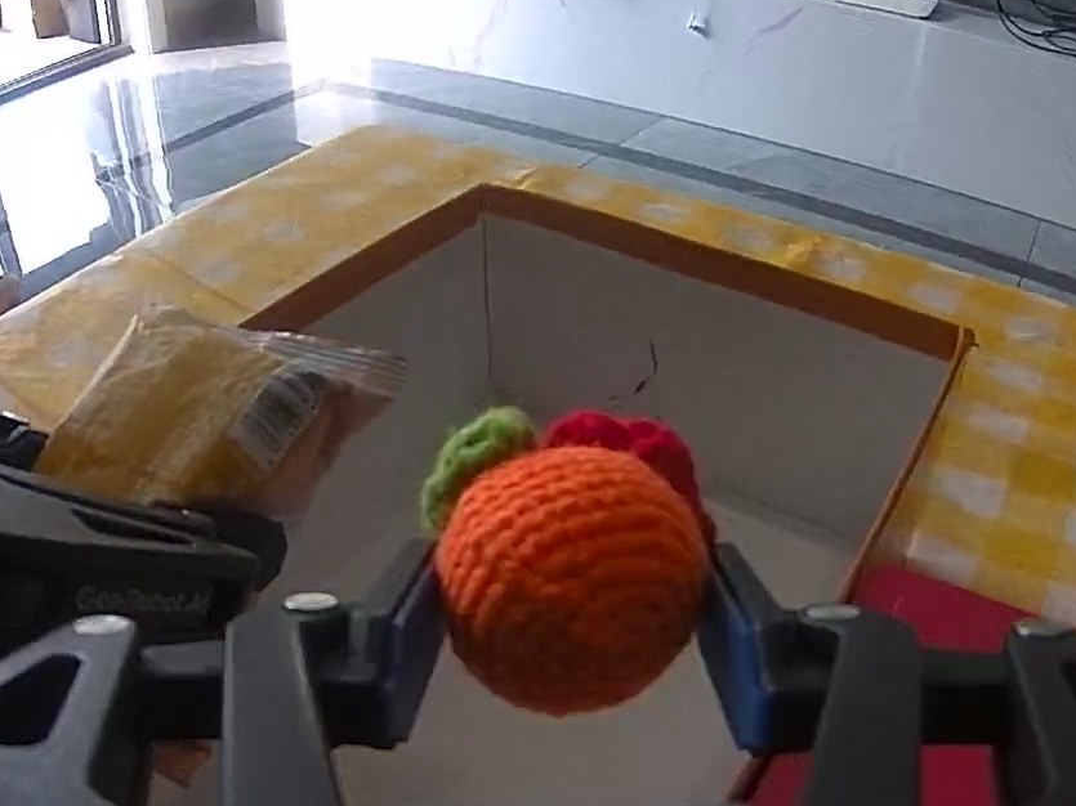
Input: Suppose the crocheted orange ball and the yellow snack packet seen at [214, 421] swapped spots. In the image, which side of the crocheted orange ball would the yellow snack packet seen at [214, 421] then be on: right or left?
Output: Right
Input: If an ultrasonic sensor beside the lens pinged both, which echo would return last: the yellow snack packet seen at [214, 421] or the crocheted orange ball?
Output: The yellow snack packet
Input: Would a gripper starting at the left edge of the image have less or more risk of hitting the yellow snack packet seen at [214, 421] than one at the right edge?
Output: More
